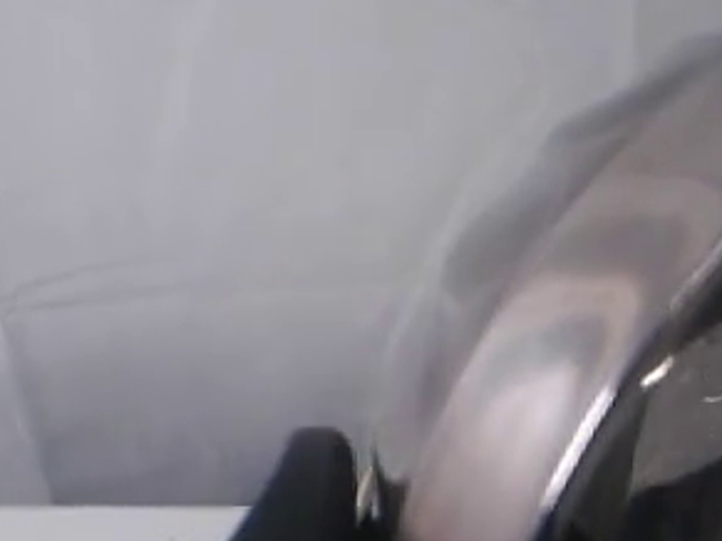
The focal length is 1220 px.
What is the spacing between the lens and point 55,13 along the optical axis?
0.470 metres

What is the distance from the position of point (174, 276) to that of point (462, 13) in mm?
175

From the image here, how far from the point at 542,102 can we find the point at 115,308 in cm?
21.1

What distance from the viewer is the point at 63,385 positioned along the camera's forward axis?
1.891 ft

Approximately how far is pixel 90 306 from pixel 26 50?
0.125 metres

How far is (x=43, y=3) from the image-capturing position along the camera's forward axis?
46.7 cm

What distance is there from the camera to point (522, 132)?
1.612ft

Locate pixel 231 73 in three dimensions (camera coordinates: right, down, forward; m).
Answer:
(-0.051, -0.078, 0.481)

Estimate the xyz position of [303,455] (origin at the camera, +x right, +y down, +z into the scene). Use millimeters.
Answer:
(-5, 16, 110)

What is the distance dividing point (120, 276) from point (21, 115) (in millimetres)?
85

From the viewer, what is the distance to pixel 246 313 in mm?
548

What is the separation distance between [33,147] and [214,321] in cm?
11.1

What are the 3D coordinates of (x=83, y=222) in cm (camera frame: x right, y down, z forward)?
(-11.9, -2.1, 52.4)

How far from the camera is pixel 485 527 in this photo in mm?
83

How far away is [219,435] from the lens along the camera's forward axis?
1.940 ft

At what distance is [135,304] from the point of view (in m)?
0.548

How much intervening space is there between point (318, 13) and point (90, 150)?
11.4 centimetres

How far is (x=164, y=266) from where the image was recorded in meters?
0.536
